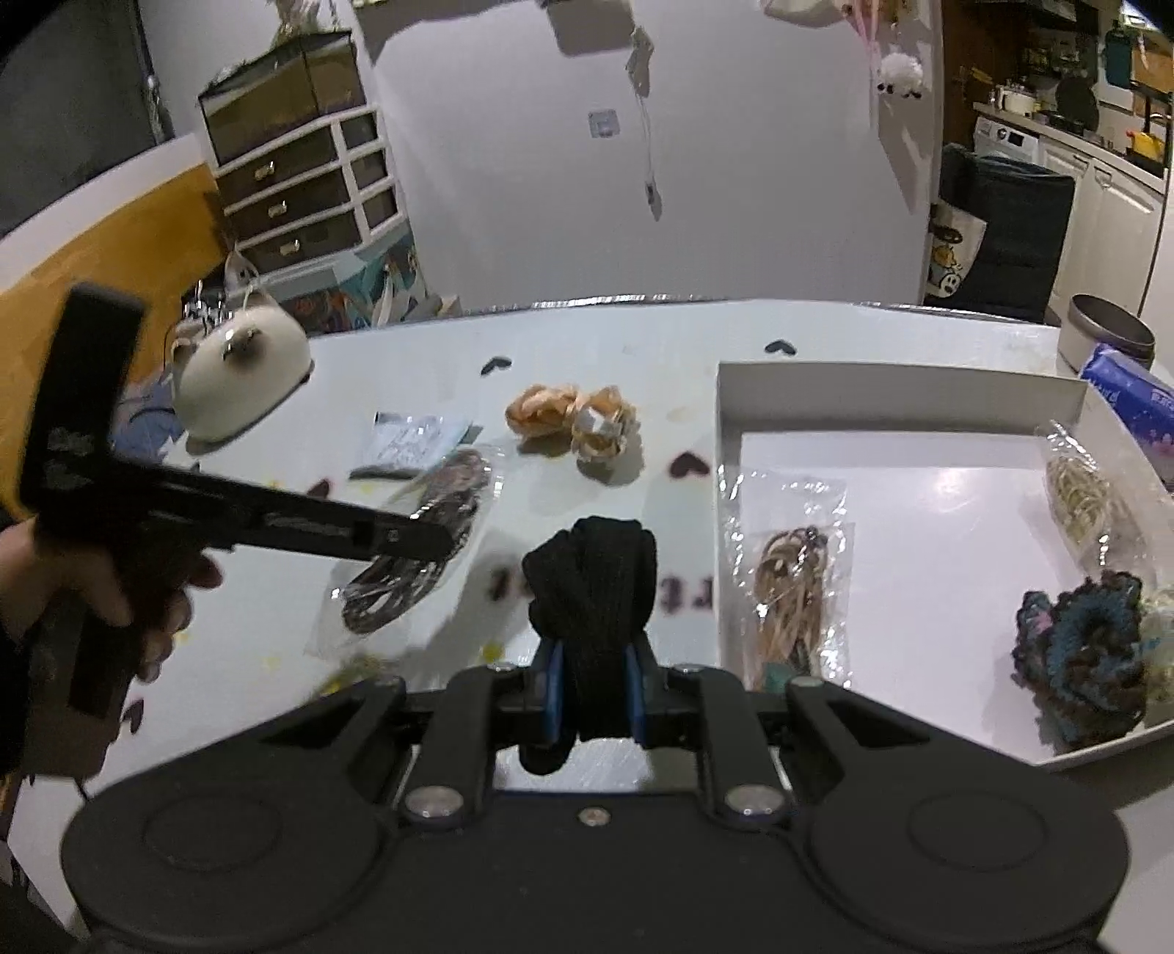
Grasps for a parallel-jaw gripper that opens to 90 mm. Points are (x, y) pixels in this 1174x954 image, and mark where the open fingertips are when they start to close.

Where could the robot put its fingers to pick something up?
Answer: [[564, 439], [644, 433]]

